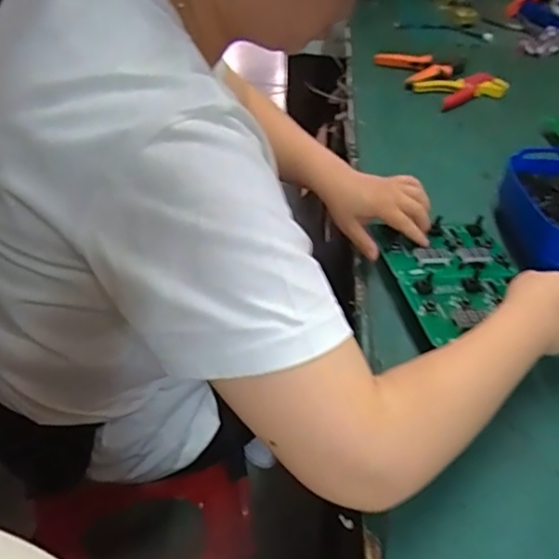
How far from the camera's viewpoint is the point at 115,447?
58.3 centimetres

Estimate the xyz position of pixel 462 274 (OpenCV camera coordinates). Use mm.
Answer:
(216, -6, 660)

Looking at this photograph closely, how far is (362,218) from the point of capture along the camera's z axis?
0.67 m

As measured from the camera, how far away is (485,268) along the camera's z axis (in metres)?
0.67

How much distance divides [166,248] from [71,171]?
7.5cm

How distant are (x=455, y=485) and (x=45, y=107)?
43.6cm

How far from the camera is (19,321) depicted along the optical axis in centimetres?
47.2

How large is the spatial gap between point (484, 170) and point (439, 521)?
572 millimetres

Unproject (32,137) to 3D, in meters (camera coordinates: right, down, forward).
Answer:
(-0.156, -0.089, 0.354)

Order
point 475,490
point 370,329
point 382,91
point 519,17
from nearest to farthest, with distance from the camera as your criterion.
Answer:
1. point 475,490
2. point 370,329
3. point 382,91
4. point 519,17

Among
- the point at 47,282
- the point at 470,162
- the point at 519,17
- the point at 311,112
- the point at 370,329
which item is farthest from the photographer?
the point at 311,112

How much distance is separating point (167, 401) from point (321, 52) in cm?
154.0

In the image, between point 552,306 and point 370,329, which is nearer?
point 552,306

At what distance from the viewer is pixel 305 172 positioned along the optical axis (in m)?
0.67

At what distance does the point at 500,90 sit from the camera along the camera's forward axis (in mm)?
1030

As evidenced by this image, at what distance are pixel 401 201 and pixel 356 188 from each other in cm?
5.5

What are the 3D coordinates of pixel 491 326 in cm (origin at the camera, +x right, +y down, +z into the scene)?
(17.9, 4.0, 47.5)

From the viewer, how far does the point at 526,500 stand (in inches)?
19.09

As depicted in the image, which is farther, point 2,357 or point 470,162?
point 470,162

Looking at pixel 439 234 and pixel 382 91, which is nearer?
pixel 439 234

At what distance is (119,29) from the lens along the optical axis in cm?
36.6

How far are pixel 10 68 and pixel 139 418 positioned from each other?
35.8 cm

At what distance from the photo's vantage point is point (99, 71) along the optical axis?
1.160 ft
